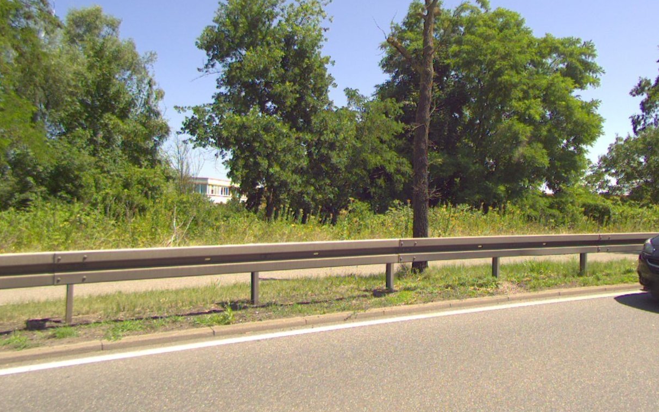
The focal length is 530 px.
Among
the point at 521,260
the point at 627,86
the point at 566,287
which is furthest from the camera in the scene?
the point at 627,86

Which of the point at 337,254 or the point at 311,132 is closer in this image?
the point at 337,254

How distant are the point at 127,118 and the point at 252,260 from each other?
19509 millimetres

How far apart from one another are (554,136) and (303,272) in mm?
18931

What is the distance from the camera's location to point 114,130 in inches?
903

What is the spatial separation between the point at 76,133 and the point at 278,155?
781cm

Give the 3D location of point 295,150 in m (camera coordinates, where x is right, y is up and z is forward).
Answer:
(-1.35, 2.11, 20.95)

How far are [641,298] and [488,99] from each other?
19.7 metres

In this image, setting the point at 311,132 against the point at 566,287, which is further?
the point at 311,132

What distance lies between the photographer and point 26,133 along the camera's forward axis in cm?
1817

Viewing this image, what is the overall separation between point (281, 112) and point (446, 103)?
8115mm

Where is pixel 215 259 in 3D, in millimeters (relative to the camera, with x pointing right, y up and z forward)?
(-1225, -556, 5806)

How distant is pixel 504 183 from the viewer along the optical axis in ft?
76.5

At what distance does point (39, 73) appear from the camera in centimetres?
2325

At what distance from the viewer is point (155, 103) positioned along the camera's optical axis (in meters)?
27.0

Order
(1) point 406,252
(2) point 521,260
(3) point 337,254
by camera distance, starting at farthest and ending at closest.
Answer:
(2) point 521,260, (1) point 406,252, (3) point 337,254

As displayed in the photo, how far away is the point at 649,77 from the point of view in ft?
131

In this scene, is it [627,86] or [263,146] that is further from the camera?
[627,86]

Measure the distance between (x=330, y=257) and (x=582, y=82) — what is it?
24594 mm

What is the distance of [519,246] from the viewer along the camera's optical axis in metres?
8.07

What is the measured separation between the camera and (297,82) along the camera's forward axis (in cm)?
2115

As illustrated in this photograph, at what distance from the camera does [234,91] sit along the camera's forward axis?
24.5 metres

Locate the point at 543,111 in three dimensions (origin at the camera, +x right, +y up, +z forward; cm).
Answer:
(993, 424, 2472)
